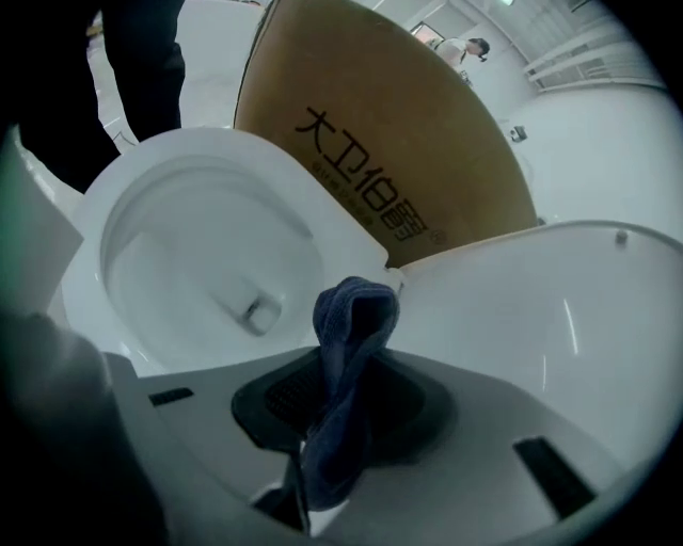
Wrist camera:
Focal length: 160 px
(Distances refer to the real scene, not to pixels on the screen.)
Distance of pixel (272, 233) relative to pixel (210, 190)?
5.9 inches
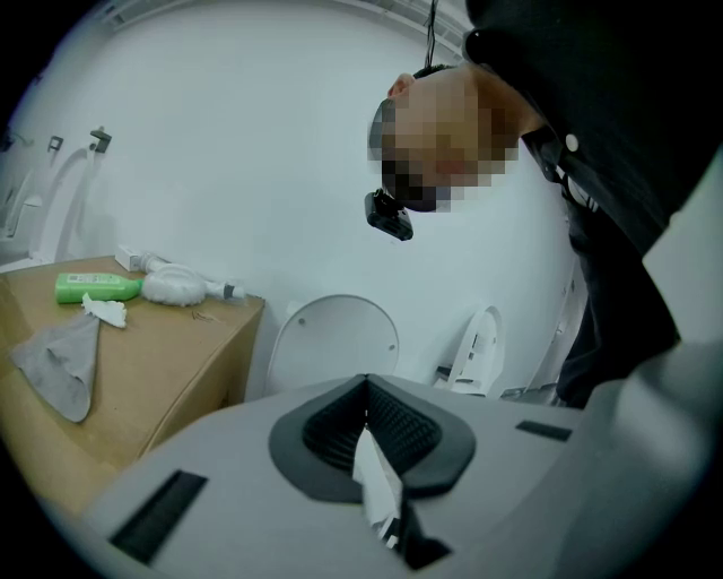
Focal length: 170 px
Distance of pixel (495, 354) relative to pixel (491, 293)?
15.4 inches
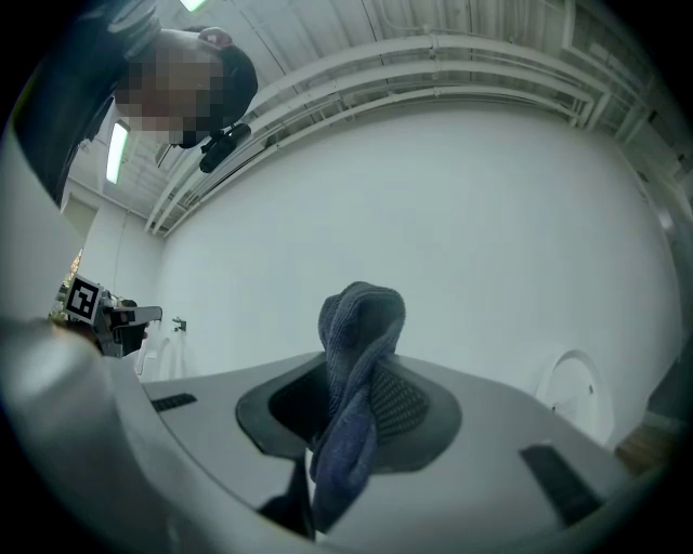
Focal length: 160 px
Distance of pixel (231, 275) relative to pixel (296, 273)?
21.9 inches
